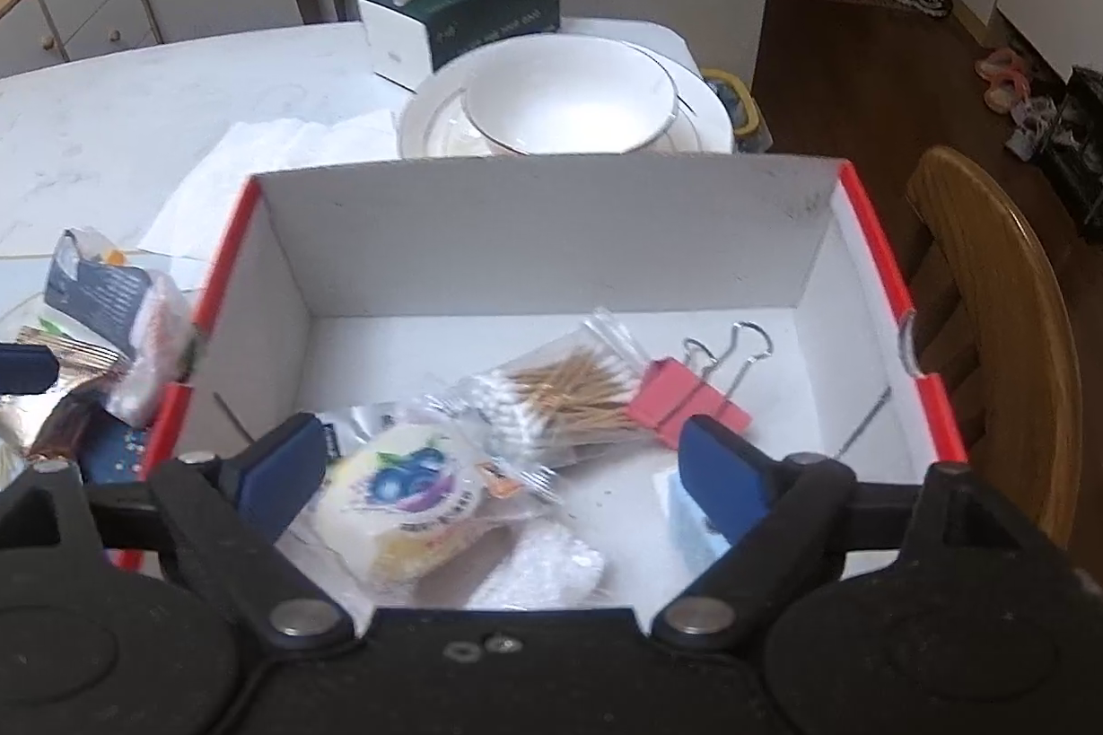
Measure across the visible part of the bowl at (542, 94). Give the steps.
True span ≈ 11.7 cm
Opposite edges: (461, 96), (675, 91)
Apparent span = √((675 - 461)² + (96 - 91)²) = 214 px
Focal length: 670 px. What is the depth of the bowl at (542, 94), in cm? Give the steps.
Distance = focal length · true span / apparent span = 670 · 11.7 / 214 = 36.6 cm
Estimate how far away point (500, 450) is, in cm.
28.1
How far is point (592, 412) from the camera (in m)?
0.29
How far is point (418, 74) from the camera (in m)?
0.49
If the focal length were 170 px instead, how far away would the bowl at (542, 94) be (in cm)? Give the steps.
Distance = focal length · true span / apparent span = 170 · 11.7 / 214 = 9.3 cm
